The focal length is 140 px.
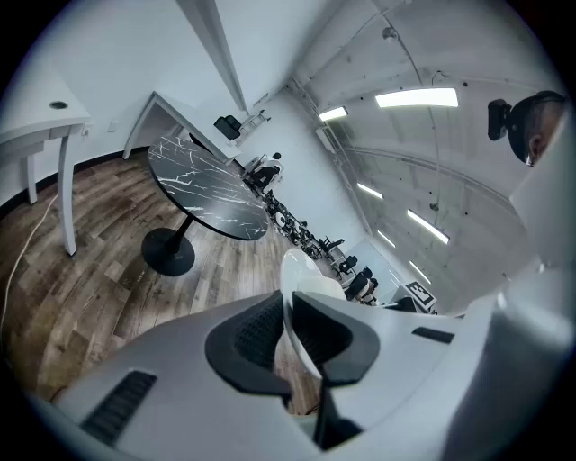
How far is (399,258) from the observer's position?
5.326 metres

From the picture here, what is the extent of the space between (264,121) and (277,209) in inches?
115.02

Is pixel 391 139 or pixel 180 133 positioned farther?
pixel 391 139

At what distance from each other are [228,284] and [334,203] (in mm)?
5447

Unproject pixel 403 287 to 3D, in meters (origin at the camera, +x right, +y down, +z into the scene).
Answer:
(0.207, 0.106, 0.184)

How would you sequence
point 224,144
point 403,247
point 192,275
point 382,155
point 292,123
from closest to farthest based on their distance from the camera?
1. point 192,275
2. point 224,144
3. point 382,155
4. point 292,123
5. point 403,247

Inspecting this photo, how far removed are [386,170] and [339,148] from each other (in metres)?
1.693

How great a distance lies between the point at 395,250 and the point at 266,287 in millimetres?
6867

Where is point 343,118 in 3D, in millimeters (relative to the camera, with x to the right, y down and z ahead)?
(1631, -3117, 3081)

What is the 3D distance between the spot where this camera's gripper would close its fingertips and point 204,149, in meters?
1.110

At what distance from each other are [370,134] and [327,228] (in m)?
4.200

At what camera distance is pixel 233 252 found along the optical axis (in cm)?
151.2

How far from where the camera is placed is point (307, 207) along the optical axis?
5.526 meters

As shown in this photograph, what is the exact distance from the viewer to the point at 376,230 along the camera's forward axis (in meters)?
6.372

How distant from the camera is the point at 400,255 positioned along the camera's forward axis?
5.348 m

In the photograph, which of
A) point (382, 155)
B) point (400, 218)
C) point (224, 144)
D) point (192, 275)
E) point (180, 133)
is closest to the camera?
point (192, 275)

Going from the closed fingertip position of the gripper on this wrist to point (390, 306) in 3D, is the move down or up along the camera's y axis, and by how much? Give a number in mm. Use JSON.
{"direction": "down", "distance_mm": 76}

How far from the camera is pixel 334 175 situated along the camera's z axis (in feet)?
16.610

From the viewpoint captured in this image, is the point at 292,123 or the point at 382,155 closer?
the point at 382,155

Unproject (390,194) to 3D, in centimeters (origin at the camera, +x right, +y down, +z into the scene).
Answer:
(386.4, -125.7, 425.3)

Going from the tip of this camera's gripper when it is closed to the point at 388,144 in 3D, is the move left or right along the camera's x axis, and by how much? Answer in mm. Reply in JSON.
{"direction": "right", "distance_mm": 2452}

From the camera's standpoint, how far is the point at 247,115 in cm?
340.2

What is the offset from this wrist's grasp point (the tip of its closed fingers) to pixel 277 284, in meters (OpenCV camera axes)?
(-0.123, 0.725, 1.685)

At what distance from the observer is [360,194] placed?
529.1 centimetres

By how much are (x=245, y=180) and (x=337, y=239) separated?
517.5 centimetres

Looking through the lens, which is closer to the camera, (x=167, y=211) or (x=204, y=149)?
(x=204, y=149)

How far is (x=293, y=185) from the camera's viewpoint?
4.988 metres
